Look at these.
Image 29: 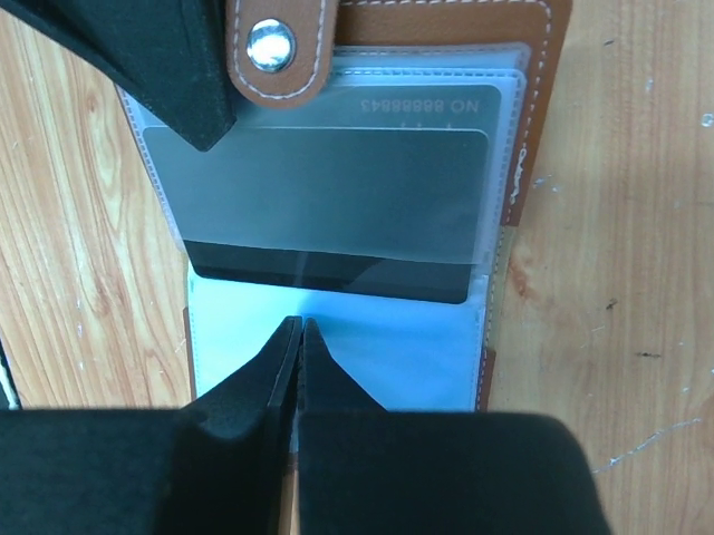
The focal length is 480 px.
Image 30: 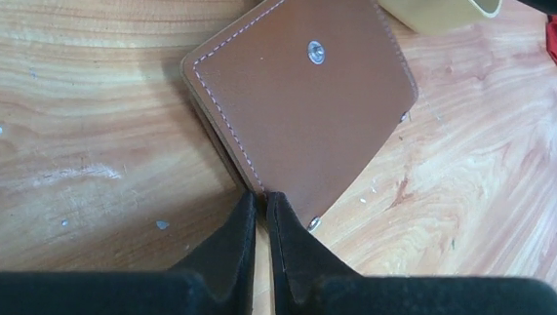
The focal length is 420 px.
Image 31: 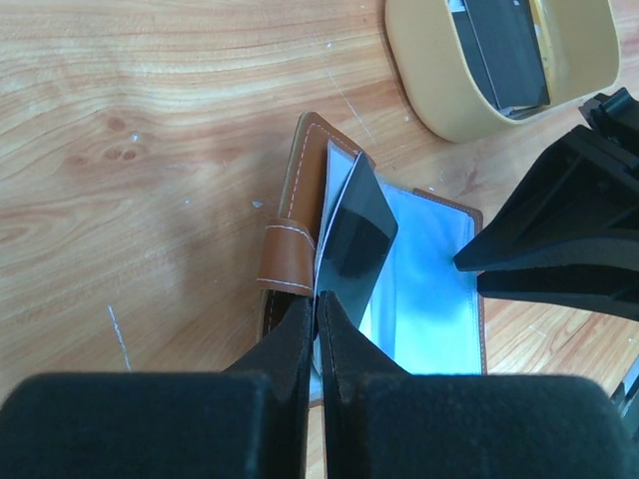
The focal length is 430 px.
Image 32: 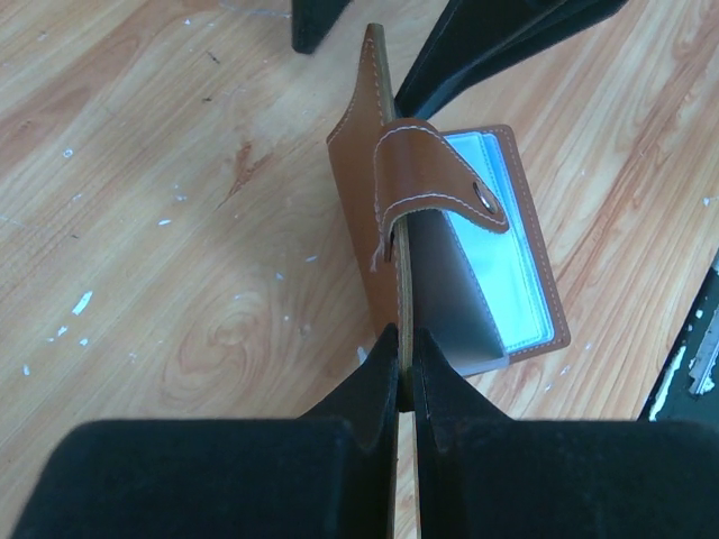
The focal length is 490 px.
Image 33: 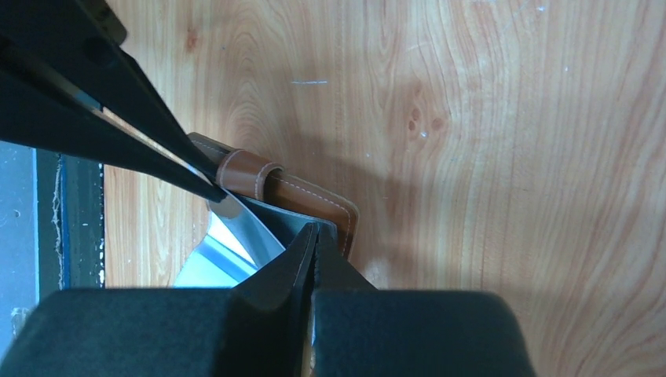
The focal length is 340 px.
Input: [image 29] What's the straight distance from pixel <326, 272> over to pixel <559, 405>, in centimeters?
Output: 8.4
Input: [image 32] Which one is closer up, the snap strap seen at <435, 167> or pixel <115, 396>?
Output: snap strap seen at <435, 167>
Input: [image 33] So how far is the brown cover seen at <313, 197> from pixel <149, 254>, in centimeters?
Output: 17.9
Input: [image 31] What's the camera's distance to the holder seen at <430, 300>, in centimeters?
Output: 21.5
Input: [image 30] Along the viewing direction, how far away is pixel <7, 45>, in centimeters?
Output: 10.3
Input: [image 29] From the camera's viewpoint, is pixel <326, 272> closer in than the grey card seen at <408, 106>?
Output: no
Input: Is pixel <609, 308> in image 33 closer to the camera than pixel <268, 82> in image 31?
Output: yes
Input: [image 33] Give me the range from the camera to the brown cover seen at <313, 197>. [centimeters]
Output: 14.6
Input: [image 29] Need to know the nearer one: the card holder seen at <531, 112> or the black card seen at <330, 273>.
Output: card holder
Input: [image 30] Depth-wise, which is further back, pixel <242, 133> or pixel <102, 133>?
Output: pixel <242, 133>
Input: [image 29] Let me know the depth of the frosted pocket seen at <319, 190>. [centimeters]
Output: 11.9
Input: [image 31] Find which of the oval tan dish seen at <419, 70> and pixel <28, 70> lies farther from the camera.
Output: oval tan dish seen at <419, 70>
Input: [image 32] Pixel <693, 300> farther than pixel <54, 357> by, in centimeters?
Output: 5.4
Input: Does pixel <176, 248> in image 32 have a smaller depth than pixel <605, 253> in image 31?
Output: no
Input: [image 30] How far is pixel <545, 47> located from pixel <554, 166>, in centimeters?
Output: 13.7
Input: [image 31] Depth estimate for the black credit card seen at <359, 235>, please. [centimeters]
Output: 17.1
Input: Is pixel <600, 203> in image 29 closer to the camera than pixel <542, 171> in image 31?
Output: yes
